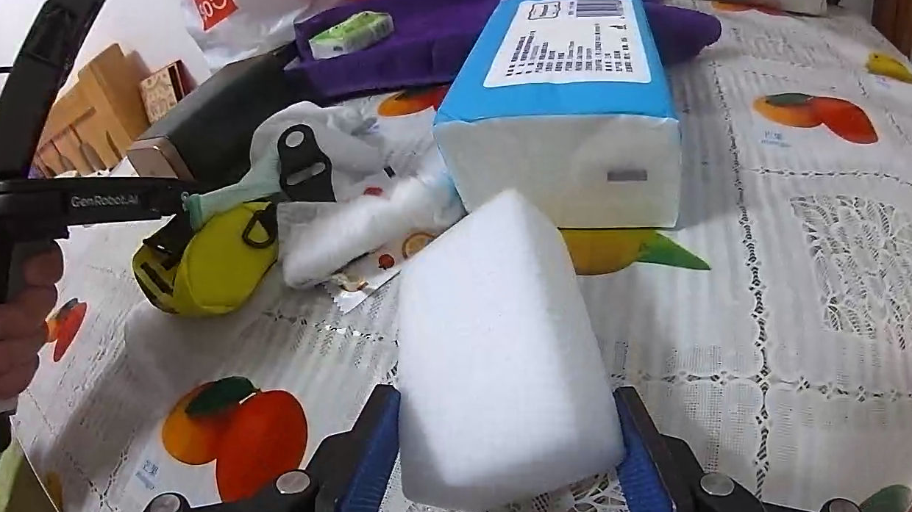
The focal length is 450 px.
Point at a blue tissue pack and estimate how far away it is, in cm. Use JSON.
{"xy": [563, 90], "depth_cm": 15.1}
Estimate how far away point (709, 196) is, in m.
0.18
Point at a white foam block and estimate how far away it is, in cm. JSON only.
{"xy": [503, 345], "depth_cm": 10.4}
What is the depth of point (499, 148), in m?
0.16
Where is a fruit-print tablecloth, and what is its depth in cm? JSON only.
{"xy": [864, 258], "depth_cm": 14.5}
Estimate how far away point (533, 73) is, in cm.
16.2
